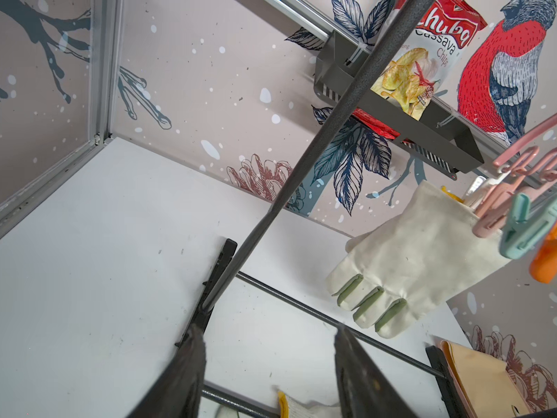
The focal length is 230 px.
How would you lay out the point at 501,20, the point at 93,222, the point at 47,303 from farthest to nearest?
the point at 501,20
the point at 93,222
the point at 47,303

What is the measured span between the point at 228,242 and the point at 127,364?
0.24 meters

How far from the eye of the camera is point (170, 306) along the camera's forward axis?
37.3 centimetres

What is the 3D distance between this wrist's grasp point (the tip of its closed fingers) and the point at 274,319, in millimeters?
389

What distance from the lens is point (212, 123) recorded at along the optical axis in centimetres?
61.3

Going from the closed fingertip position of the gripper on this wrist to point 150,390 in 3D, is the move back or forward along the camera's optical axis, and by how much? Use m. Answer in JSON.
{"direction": "back", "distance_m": 0.031}

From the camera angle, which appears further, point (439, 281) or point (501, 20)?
point (501, 20)

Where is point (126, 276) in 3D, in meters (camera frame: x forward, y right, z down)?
(0.369, -0.246, 0.101)

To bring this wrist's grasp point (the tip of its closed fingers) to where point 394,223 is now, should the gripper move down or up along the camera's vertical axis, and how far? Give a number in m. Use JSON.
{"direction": "up", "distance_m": 0.030}

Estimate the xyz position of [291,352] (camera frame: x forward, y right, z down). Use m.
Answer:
(0.429, 0.022, 0.241)

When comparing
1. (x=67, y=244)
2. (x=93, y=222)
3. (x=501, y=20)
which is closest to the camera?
(x=67, y=244)

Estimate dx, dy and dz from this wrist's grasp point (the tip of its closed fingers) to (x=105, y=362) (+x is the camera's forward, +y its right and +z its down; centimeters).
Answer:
(19.5, -21.6, 13.4)

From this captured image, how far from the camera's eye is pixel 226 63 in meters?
0.53

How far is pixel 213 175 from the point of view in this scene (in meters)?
0.69

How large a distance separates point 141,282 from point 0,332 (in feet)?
0.50

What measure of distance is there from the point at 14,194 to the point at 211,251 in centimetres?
36.6

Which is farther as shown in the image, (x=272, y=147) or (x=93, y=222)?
(x=272, y=147)

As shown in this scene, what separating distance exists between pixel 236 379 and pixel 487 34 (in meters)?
0.81

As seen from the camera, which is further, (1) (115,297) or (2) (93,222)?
(2) (93,222)

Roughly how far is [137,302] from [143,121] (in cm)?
44.7

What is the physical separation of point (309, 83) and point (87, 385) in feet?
2.12

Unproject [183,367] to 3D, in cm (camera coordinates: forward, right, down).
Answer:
(7.3, -3.0, 4.6)

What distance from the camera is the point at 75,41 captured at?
1.353 ft

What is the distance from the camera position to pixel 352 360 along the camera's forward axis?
0.258ft

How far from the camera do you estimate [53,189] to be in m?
0.41

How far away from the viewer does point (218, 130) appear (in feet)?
2.05

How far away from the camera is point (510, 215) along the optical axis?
0.720 ft
